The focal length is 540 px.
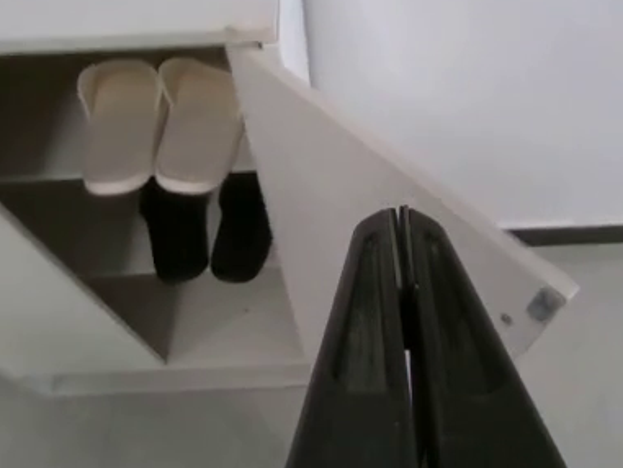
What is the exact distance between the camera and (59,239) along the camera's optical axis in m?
0.879

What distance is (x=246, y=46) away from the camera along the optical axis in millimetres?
379

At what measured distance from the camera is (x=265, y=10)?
38.4 centimetres

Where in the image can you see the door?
[347,192]

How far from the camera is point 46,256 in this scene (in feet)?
2.097

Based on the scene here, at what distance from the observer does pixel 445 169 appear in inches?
39.71

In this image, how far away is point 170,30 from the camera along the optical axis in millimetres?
384

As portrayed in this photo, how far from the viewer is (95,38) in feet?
1.275

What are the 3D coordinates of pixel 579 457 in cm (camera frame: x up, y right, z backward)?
(-42.7, 51.2, -95.7)

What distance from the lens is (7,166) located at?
63.4cm
